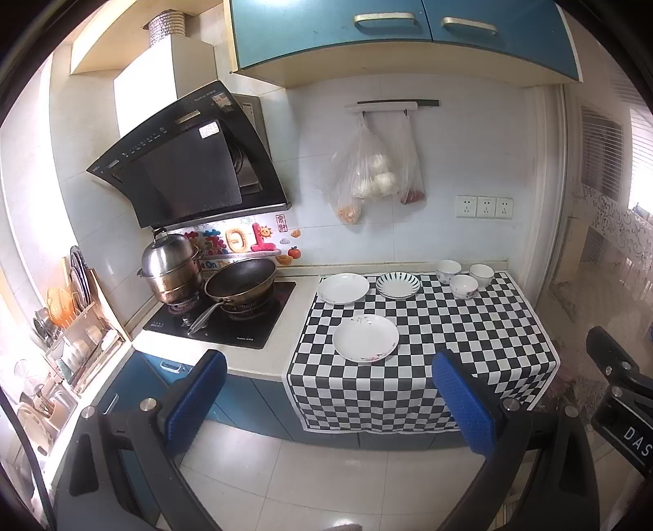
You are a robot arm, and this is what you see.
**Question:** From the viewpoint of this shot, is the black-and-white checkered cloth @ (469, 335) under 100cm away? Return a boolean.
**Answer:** true

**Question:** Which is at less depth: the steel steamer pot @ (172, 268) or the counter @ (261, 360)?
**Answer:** Between the steel steamer pot @ (172, 268) and the counter @ (261, 360), the one closer to the camera is the counter.

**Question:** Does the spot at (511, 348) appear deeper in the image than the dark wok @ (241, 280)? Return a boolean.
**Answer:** false

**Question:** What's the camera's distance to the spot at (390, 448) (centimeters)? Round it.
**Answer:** In camera coordinates, the spot at (390, 448) has a depth of 102cm.

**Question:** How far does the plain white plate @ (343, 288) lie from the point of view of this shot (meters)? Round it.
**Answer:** The distance between the lens and the plain white plate @ (343, 288) is 1.07m.

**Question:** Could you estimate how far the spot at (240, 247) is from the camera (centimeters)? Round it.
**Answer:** The camera is separated from the spot at (240, 247) by 120cm.

